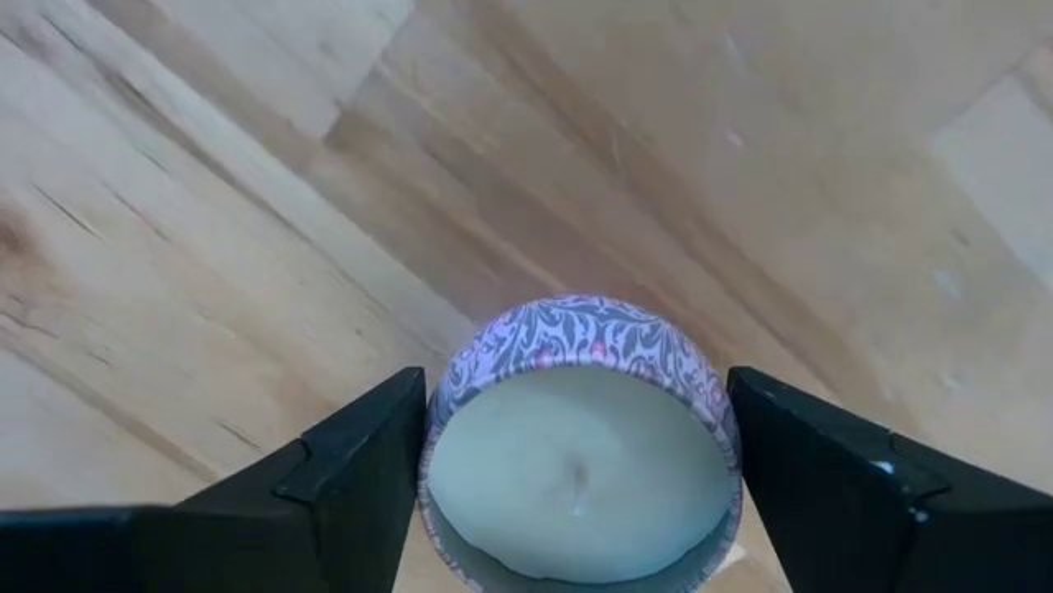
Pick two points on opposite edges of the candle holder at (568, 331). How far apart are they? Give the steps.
Actual size ≈ 5.4 cm
Edge pixels: (425, 443), (739, 443)
Size in the image = 739 - 425 = 314 px
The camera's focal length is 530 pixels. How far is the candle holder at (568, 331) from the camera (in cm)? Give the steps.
Distance from the camera = focal length · actual size / size in the image = 530 · 5.4 / 314 = 9.1 cm
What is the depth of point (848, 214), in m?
0.104
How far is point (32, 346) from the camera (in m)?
0.139
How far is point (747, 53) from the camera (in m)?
0.096
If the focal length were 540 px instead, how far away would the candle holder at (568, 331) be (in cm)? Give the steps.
Distance from the camera = focal length · actual size / size in the image = 540 · 5.4 / 314 = 9.3 cm
